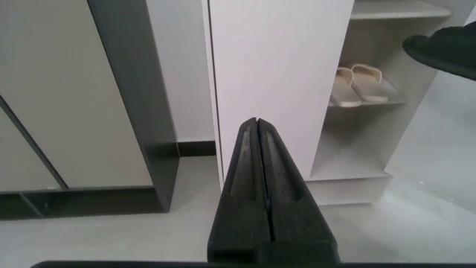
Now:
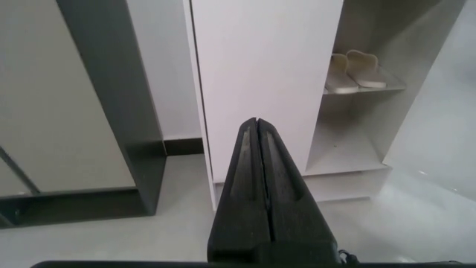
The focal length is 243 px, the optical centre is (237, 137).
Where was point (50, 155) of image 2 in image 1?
[80, 155]
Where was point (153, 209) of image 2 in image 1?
[167, 207]
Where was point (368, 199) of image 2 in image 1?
[369, 204]
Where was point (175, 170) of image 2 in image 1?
[188, 171]
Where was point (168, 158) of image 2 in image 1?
[181, 158]
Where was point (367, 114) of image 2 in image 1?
[371, 124]
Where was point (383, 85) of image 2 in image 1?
[385, 99]
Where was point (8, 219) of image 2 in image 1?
[39, 210]
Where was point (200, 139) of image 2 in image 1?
[213, 142]
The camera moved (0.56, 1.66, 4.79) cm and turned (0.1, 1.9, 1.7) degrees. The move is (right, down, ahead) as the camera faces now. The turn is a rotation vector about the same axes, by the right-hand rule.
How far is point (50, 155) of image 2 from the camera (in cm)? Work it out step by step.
Same point in image 1: (80, 155)
Lens distortion: small
With the camera's turn undone = (80, 155) rotated by (-0.1, -1.9, -1.7) degrees = (69, 161)
Shift in x = 69 - 50 = 19 px
Pixels from centre = 69 - 237 = -168 px
Depth = (focal length * move right - pixels from centre * move ahead) / shift = (243 * 0.56 - (-168) * 4.79) / 19 = (136.08 - (-804.72)) / 19 = 940.8 / 19 = 49.5 cm
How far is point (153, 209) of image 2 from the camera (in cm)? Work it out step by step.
Same point in image 1: (167, 207)
Lens distortion: small
With the camera's turn undone = (167, 207) rotated by (-0.1, -1.9, -1.7) degrees = (160, 210)
Shift in x = 160 - 153 = 7 px, too small to triangulate
Depth by eye: about 66.9 cm
